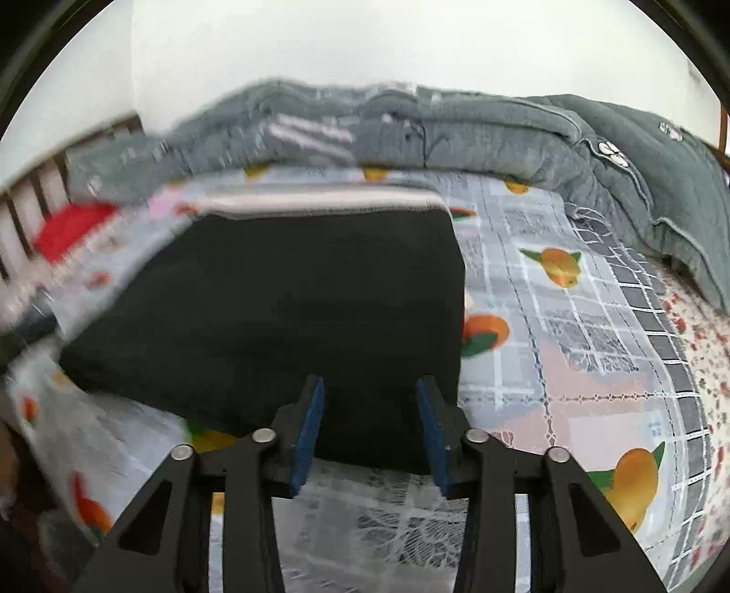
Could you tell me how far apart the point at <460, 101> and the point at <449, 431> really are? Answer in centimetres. 48.1
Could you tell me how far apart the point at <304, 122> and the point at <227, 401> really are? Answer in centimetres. 48.6
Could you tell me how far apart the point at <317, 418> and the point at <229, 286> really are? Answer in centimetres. 13.5
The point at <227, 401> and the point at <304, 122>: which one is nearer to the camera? point at <227, 401>
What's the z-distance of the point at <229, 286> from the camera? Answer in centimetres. 18.7
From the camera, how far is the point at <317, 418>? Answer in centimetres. 9.7
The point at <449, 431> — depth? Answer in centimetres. 8.0
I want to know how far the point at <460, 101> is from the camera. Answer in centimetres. 34.9
